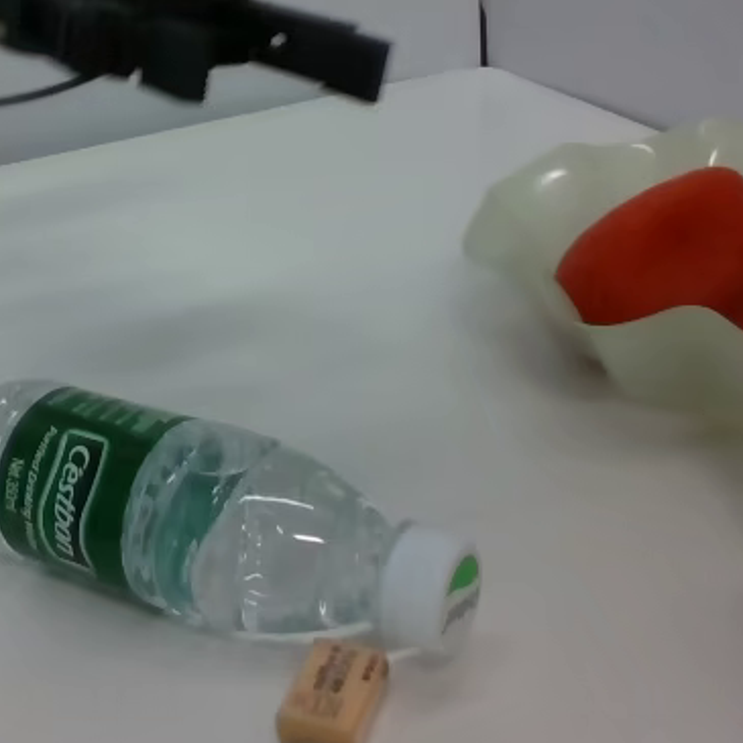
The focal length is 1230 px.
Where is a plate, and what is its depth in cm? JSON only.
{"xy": [693, 353], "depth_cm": 42.7}
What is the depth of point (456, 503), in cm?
43.2
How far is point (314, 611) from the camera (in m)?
0.359
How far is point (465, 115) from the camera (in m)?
0.832
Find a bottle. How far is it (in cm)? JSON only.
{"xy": [184, 501], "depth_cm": 36.5}
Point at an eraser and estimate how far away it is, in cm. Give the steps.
Pixel: (330, 703)
Edges: (294, 683), (375, 716)
Size in the image = √((375 − 294)² + (716 − 683)²) = 87 px
Actual size ≈ 2.4 cm
Depth = focal length × actual size / size in the image = 1230 × 2.4 / 87 = 33.9 cm
